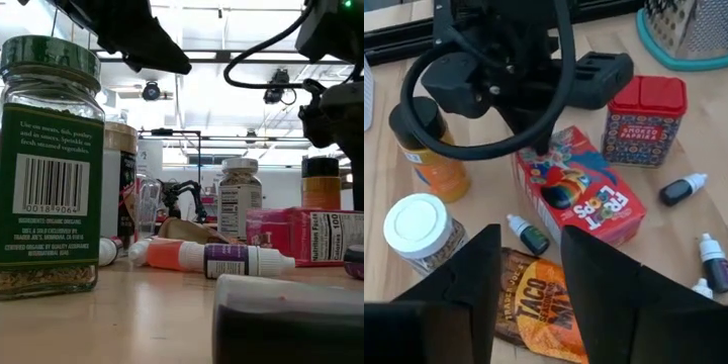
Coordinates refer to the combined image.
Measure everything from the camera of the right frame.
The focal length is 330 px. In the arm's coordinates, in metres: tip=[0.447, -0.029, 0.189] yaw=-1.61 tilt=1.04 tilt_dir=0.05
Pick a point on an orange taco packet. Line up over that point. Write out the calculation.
Orange taco packet: pixel (533, 302)
Going straight down, the gripper lands at: (556, 360)
Gap right in the image ≈ -0.015 m
Gap up in the image ≈ 0.043 m
Image right, in the arm's axes = (cos(yaw), sin(yaw)) = (cos(-1.61), sin(-1.61)) = (-0.039, -0.999)
Image up, in the arm's axes = (-sin(yaw), cos(yaw)) = (0.999, -0.039)
Move = gap right × image right + gap up × image up = -0.015 × (-0.039, -0.999) + 0.043 × (0.999, -0.039) = (0.044, 0.013) m
New position = tip + move = (0.447, -0.029) + (0.044, 0.013) = (0.491, -0.016) m
Length of the move = √(0.044² + 0.013²) = 0.046 m
Lined up before moving (within 0.02 m)? 0.046 ≥ 0.02, so no
